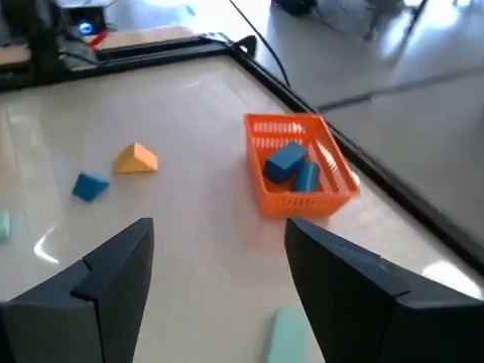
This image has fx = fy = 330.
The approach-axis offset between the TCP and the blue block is 0.274m.
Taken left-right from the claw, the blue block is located 0.140m to the left.
